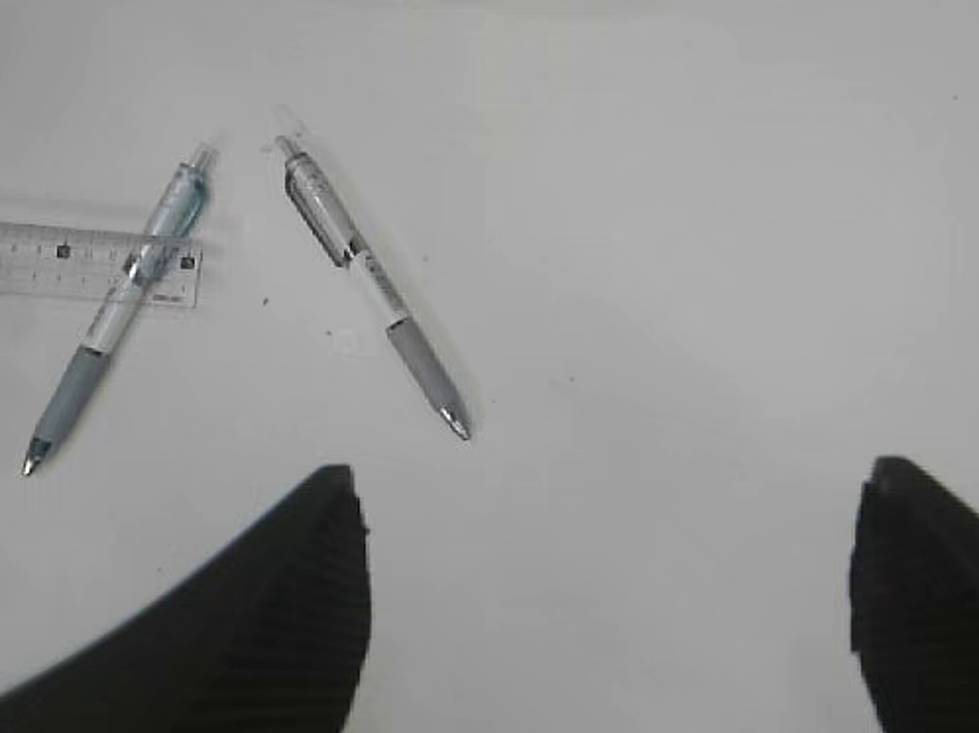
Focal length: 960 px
(1) Reading the scene left to right like a line of text, which comes first, the grey pen @ 374,287 or the blue pen @ 118,307?
Solution: The blue pen.
(2) If the blue pen @ 118,307 swapped spots with whatever lies at the centre of the frame, would the blue pen @ 118,307 head right or left?
Solution: Right.
